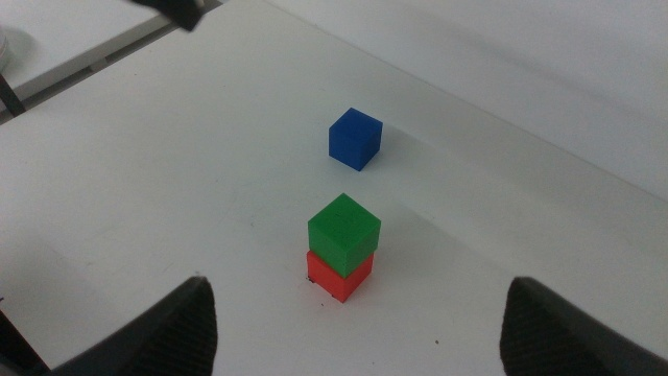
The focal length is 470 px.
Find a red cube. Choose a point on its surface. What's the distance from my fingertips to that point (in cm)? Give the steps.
Where the fingertips would meet: at (360, 312), depth ≈ 11.9 cm
Red cube: at (339, 286), depth ≈ 47.8 cm
Ahead = object depth − fingertip depth = 47.8 − 11.9 = 35.9 cm
Right of the fingertips ≈ -0.1 cm
Down from the fingertips ≈ 6.9 cm
Distance = √(ahead² + right² + down²) = √(35.9² + (-0.1)² + 6.9²) = 36.6 cm
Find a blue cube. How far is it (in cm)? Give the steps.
Position in the image: (356, 131)
Edges: (342, 162), (366, 115)
Size in the image = √((366 − 342)² + (162 − 115)²) = 53 px
True size ≈ 6.7 cm
Distance from the camera = focal length × true size / size in the image = 470 × 6.7 / 53 = 59.4 cm
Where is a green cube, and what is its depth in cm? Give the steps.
Position in the image: (344, 228)
Edges: (322, 258), (364, 209)
Size in the image = √((364 − 322)² + (258 − 209)²) = 65 px
True size ≈ 6.4 cm
Distance from the camera = focal length × true size / size in the image = 470 × 6.4 / 65 = 46.3 cm
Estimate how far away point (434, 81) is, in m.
0.708
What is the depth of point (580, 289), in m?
0.519
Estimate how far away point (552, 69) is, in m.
0.575
